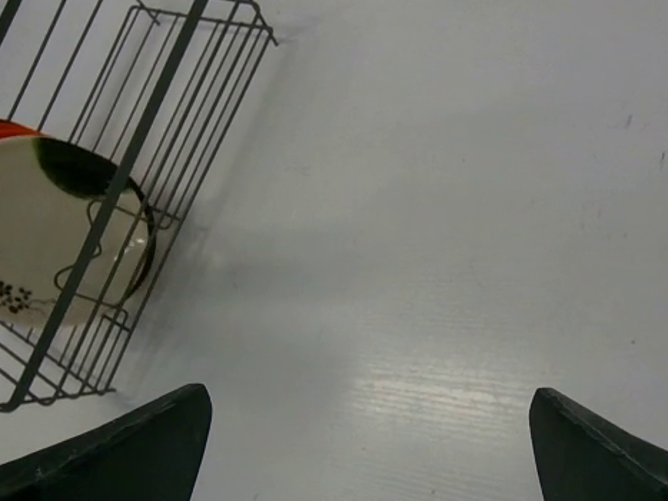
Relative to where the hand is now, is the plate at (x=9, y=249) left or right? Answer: Left.
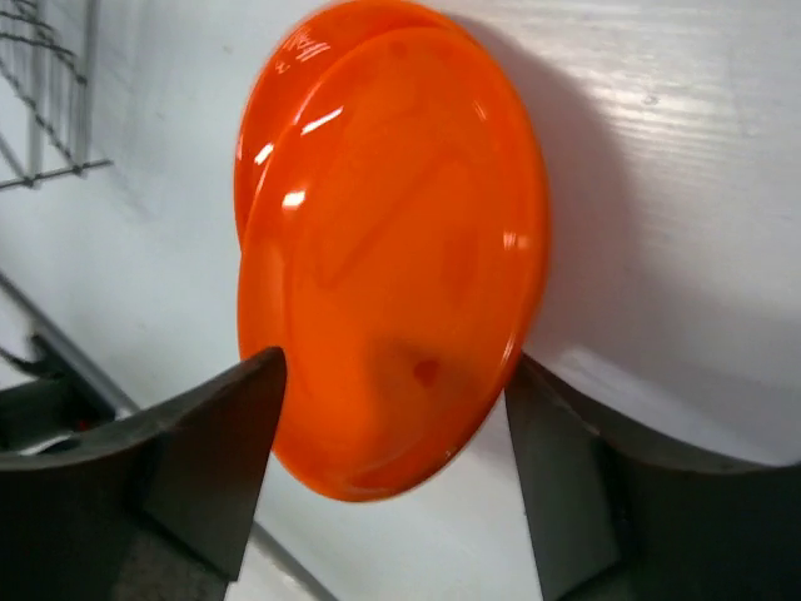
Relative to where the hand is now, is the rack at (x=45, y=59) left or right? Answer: Left.
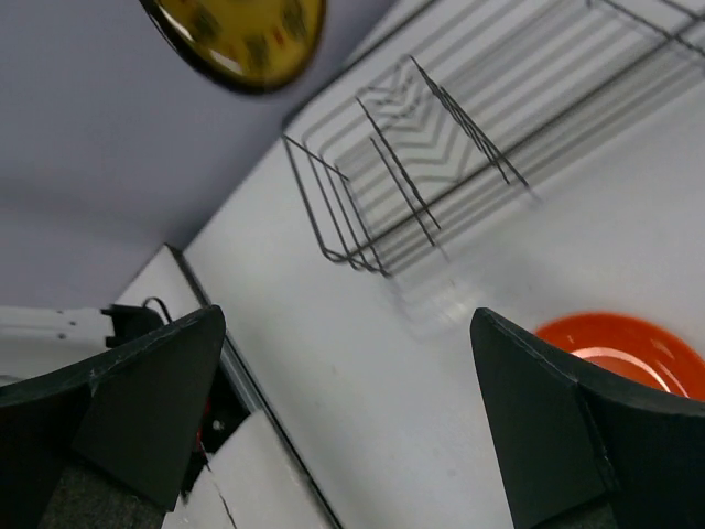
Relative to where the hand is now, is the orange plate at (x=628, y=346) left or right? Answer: Right.
